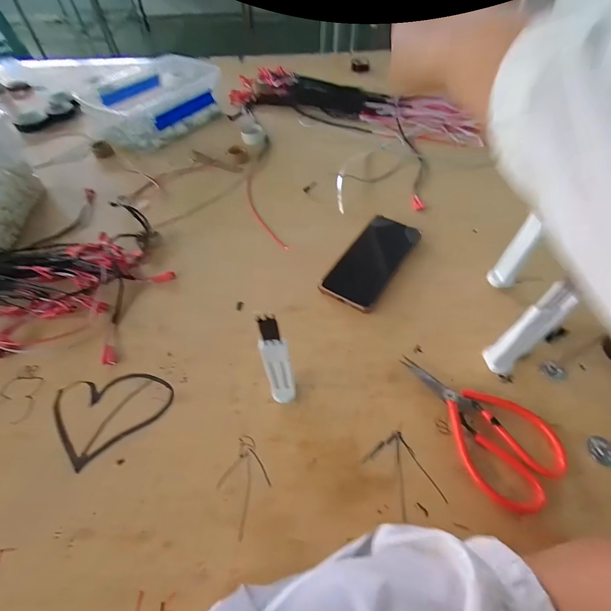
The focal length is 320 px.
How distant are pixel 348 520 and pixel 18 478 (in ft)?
0.991

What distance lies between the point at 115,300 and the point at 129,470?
8.10 inches

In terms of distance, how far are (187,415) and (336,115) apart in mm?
648

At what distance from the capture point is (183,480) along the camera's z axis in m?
0.294

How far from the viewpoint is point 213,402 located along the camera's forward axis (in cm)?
33.4

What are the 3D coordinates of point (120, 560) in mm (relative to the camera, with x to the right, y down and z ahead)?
(-150, 206, 263)

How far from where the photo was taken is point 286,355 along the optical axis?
0.280 m

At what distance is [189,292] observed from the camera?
42.4 cm

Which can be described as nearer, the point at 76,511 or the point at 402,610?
the point at 402,610

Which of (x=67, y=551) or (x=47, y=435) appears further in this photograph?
(x=47, y=435)

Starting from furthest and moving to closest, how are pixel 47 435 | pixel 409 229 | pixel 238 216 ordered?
pixel 238 216, pixel 409 229, pixel 47 435

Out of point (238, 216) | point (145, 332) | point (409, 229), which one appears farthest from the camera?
point (238, 216)

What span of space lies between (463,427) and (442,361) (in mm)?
72

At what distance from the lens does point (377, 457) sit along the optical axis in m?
0.300

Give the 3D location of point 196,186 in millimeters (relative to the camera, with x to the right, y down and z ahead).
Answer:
(-185, -201, 547)

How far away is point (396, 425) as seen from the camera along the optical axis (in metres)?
0.316

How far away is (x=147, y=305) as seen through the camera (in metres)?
0.415

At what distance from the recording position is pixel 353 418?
319mm

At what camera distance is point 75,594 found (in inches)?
10.00

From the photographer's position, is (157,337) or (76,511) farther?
(157,337)

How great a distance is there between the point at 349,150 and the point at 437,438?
0.514 m

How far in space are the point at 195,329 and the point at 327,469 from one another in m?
0.220

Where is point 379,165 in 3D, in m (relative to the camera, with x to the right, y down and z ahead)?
(0.129, -0.245, 0.567)
